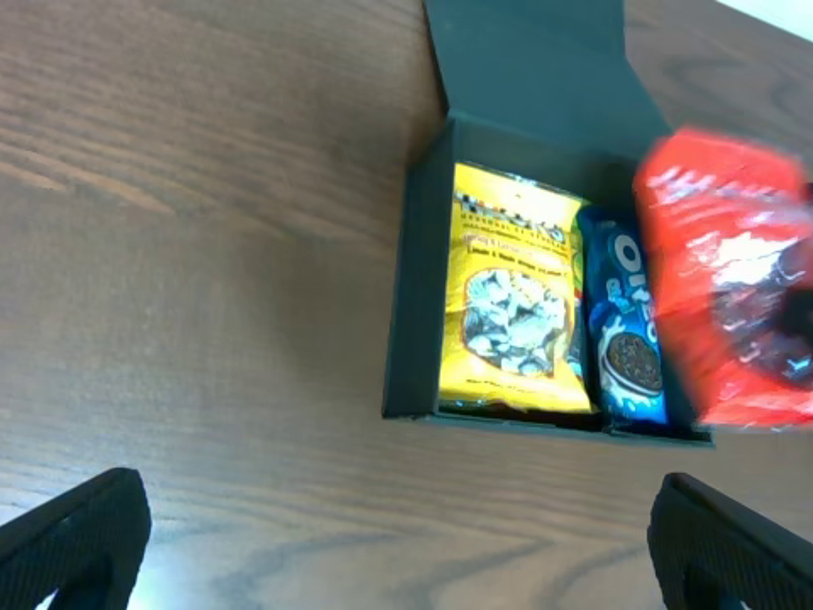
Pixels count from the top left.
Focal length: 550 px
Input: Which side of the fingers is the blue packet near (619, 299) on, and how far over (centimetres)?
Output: 16.0 to the right
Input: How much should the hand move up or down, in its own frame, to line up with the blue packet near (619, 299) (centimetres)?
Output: 9.7 down
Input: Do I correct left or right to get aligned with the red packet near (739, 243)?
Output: right
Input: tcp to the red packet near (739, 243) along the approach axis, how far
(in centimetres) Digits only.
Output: 18.4
